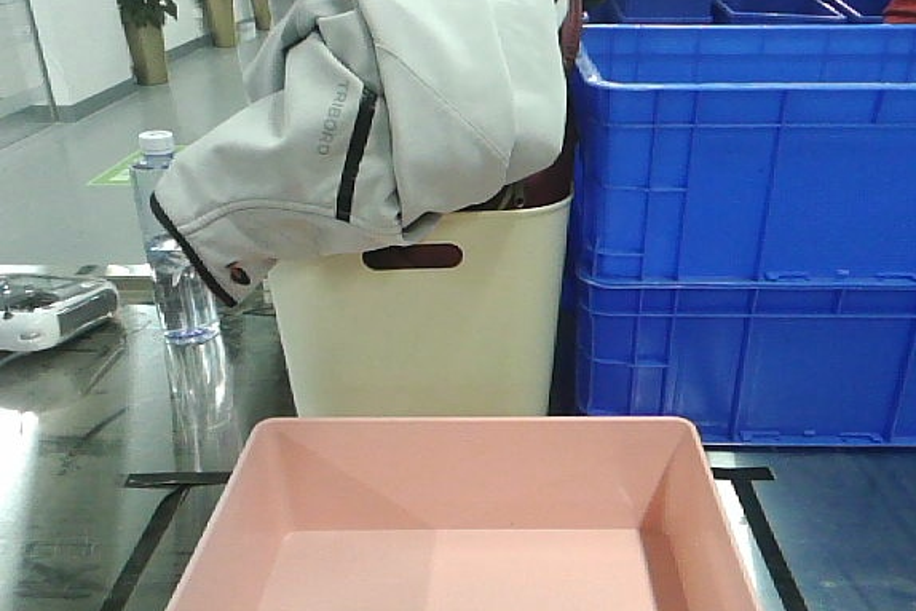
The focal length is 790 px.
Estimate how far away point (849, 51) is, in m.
0.850
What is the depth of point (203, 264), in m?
0.512
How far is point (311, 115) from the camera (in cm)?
47.8
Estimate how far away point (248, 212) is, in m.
0.503
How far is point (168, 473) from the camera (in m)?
0.691
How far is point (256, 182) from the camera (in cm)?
49.7
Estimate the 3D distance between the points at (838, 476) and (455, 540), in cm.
34.1
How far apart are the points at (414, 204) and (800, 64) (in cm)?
56.2
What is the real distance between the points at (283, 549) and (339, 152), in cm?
30.6
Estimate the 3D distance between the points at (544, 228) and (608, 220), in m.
0.052
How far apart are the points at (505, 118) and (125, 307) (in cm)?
65.3
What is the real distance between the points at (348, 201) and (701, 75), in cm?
51.7
